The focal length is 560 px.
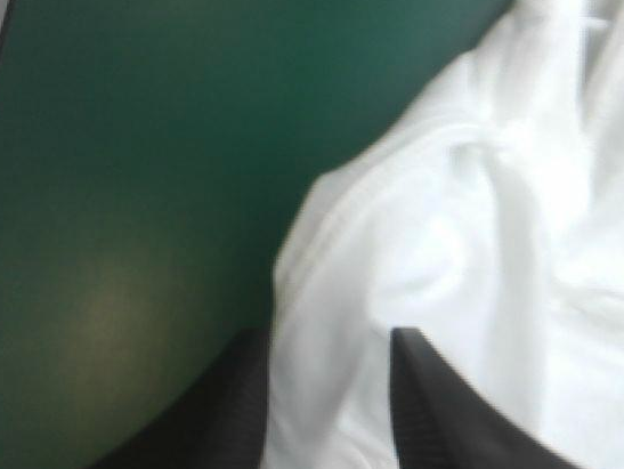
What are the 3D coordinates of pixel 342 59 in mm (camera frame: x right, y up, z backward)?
(12, 67, -215)

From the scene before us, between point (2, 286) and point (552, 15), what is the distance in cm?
22.9

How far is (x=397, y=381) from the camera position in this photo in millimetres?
109

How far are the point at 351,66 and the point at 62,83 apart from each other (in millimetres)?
111

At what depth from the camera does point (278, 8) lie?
0.216 metres

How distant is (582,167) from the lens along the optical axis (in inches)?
8.12

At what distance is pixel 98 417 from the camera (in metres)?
0.219

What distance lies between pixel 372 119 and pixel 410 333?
0.397ft

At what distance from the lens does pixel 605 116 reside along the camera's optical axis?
0.675ft

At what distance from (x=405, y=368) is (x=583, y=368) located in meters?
0.131

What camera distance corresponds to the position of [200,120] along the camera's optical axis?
0.714ft

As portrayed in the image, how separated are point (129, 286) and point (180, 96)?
7.6cm

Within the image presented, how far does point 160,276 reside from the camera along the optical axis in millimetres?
218

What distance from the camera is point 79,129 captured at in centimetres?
22.0

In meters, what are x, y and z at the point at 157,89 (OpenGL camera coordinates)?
(-0.059, 0.056, -0.218)

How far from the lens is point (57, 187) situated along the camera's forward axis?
0.220 m

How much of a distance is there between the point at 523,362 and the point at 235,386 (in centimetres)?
13.4

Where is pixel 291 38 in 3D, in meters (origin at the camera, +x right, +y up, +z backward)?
(-0.008, 0.076, -0.216)
